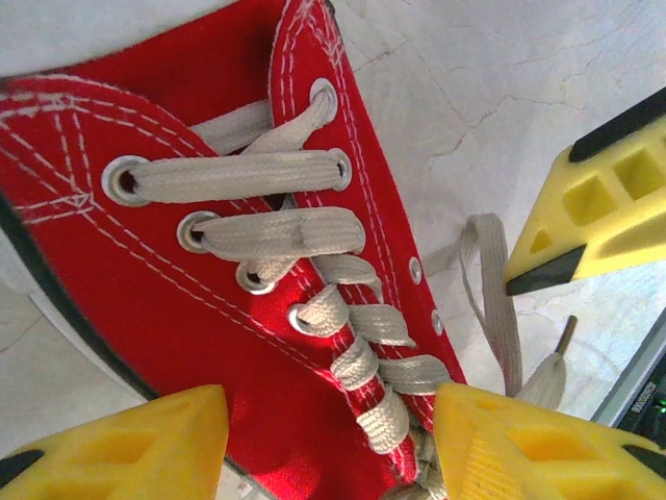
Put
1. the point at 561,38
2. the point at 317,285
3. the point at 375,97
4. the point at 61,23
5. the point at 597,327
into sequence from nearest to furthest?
the point at 61,23
the point at 317,285
the point at 375,97
the point at 561,38
the point at 597,327

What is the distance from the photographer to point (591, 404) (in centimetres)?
30.4

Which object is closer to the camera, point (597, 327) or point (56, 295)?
point (56, 295)

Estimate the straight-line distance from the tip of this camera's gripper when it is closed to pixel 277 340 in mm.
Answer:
20

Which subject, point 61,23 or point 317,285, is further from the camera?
point 317,285

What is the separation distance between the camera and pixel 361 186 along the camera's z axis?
10.1cm

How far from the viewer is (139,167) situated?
0.072 metres

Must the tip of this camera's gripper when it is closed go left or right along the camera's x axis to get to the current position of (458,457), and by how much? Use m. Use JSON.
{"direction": "right", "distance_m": 0.024}

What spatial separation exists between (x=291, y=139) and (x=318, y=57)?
0.068 ft

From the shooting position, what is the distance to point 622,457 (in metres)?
0.060

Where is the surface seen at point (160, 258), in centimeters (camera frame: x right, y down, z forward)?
(-3.3, 0.2, 8.2)

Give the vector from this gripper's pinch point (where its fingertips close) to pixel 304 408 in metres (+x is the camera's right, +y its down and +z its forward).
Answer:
(-0.007, 0.005, 0.012)

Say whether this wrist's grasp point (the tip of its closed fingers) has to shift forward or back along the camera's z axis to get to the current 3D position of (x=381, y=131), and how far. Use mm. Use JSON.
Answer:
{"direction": "forward", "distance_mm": 62}

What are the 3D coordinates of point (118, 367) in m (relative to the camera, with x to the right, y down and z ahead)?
(-0.043, 0.024, 0.083)

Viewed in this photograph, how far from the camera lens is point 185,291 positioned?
0.086m

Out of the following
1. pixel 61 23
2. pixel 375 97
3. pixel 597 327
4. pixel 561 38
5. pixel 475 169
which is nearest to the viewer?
pixel 61 23

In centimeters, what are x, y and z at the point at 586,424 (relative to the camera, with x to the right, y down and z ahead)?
(4.5, 3.0, 7.0)

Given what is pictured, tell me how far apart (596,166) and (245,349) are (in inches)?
3.83

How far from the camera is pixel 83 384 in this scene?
103mm

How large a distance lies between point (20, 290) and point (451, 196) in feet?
0.522

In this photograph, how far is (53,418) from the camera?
10.0cm

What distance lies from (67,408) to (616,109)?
351mm

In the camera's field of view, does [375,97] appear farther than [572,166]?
Yes

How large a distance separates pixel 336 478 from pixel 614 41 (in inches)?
12.60

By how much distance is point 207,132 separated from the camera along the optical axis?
7.9 centimetres

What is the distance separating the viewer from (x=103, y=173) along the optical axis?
2.79 inches

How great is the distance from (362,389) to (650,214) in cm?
7.7
